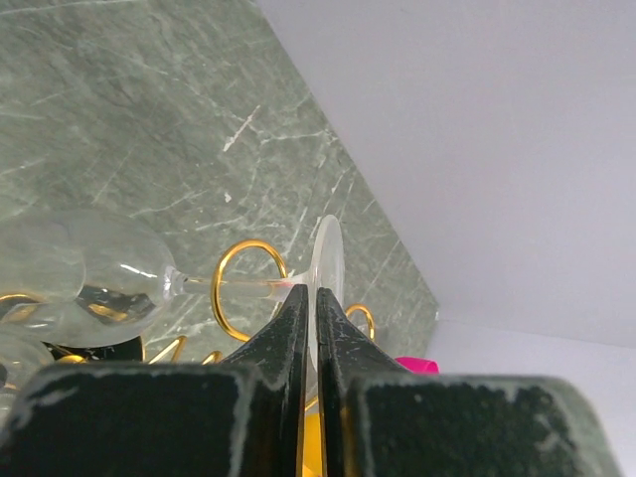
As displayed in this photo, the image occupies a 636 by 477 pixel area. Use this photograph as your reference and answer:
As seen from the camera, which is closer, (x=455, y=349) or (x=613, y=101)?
(x=613, y=101)

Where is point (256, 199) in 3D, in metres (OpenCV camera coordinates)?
(-0.092, -0.064, 0.594)

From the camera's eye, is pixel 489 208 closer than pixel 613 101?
No

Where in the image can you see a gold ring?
(249, 290)

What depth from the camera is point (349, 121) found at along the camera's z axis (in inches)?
28.19

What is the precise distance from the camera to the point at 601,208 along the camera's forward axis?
636mm

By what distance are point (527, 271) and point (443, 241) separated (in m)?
0.188

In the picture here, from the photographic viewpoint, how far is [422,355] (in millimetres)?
1087

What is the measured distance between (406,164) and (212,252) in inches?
16.30

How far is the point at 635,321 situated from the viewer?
82.2 centimetres

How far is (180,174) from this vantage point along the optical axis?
494 millimetres

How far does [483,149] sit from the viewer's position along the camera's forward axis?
0.645 meters

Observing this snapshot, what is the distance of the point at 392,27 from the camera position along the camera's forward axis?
1.778ft

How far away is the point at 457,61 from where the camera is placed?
0.542m

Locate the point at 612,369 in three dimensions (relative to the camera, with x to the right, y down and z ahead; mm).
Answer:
(683, 296, 889)

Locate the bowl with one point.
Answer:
(83, 273)

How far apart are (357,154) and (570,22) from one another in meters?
0.402

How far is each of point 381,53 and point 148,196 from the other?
393mm
